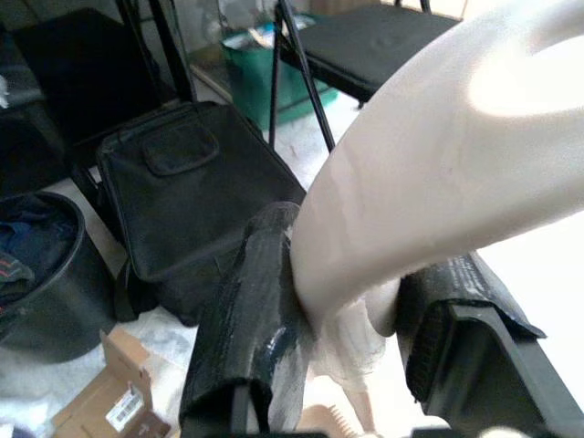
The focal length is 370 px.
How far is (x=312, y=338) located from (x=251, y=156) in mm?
775

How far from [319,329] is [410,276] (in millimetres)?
20

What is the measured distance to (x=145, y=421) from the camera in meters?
0.68

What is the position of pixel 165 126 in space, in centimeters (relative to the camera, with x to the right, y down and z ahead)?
(-32.4, -22.2, 93.1)

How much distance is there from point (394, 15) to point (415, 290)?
1.00 metres

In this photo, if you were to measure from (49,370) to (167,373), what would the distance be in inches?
9.98

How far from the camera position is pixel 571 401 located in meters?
0.06

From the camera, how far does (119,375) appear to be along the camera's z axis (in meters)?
0.73

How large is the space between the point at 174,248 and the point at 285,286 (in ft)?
2.08

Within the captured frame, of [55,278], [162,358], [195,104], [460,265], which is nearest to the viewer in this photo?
[460,265]

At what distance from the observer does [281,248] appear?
0.217 feet

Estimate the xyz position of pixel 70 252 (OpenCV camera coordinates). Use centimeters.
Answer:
(-38.2, 6.7, 62.7)

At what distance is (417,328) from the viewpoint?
0.06 metres

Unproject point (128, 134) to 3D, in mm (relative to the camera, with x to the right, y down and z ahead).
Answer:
(-409, -196, 907)

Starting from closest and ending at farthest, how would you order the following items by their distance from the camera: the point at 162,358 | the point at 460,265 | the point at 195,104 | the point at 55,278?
the point at 460,265 < the point at 55,278 < the point at 162,358 < the point at 195,104

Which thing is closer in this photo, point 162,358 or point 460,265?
point 460,265

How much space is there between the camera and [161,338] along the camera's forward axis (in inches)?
31.42

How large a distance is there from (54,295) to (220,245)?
0.29 metres

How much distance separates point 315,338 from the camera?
0.07m

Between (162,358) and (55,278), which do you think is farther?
(162,358)

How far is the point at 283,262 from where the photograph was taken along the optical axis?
0.06m

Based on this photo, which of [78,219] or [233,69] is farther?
[233,69]

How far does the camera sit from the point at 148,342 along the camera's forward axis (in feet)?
2.60
